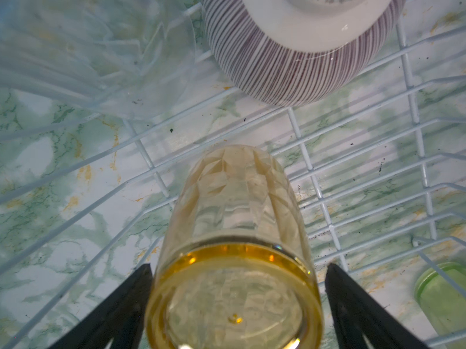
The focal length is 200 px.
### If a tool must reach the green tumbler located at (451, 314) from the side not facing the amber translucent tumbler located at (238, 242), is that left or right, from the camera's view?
right

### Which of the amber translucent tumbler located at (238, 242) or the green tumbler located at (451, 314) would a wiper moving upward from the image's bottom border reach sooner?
the green tumbler

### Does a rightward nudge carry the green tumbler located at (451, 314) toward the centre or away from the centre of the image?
away from the centre

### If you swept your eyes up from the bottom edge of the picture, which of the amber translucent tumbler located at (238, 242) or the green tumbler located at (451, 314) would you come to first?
the green tumbler

